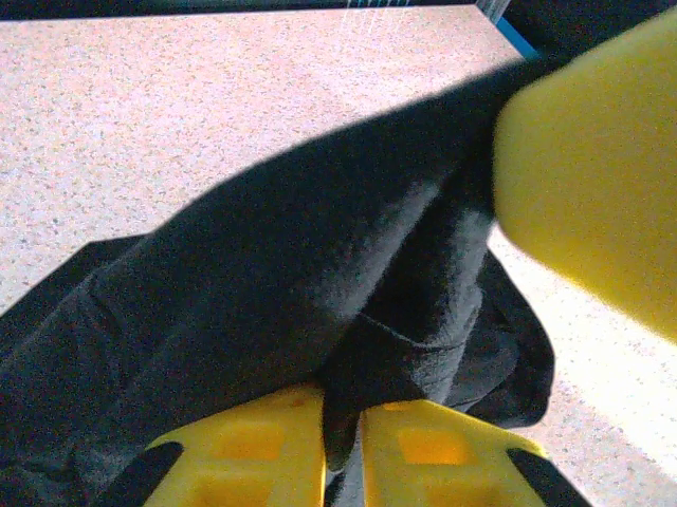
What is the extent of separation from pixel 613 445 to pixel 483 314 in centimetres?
15.3

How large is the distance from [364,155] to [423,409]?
47mm

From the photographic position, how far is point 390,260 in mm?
77

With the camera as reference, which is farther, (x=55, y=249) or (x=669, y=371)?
(x=669, y=371)

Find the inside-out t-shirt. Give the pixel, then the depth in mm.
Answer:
[266, 297], 80 mm

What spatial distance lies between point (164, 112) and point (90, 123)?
69 mm

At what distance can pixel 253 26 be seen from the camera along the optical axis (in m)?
0.525

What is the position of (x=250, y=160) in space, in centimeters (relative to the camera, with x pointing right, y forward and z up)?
(-8.9, 41.4, 9.4)

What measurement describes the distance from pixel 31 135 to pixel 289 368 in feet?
1.348

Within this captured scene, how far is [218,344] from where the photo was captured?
8.8 centimetres

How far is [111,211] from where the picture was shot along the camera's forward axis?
35.0cm

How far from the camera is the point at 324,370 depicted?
0.281 feet

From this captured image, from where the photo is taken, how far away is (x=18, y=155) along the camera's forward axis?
13.97 inches

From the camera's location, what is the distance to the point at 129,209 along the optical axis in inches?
13.94

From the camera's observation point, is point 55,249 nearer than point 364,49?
Yes

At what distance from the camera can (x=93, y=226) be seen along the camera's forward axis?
339mm

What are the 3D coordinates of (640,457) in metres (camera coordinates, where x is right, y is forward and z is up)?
(0.259, 0.350, -0.176)

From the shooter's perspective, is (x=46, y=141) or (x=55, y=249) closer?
(x=55, y=249)
